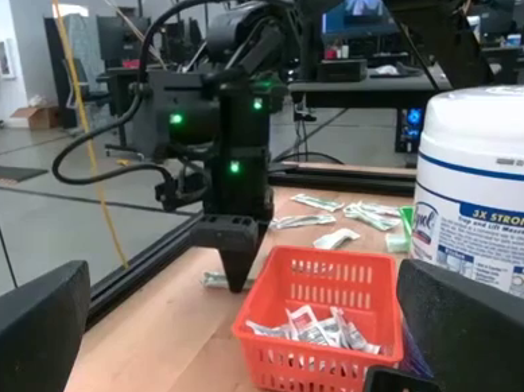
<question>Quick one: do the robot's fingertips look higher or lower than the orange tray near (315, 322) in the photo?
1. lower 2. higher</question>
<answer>2</answer>
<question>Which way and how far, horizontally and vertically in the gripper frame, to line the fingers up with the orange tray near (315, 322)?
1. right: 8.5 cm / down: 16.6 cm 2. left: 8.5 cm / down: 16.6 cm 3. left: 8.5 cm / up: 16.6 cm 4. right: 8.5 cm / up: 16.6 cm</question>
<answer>1</answer>
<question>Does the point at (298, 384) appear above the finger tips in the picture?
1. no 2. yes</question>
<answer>1</answer>
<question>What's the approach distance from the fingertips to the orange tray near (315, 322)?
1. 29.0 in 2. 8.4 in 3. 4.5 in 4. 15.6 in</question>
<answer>2</answer>
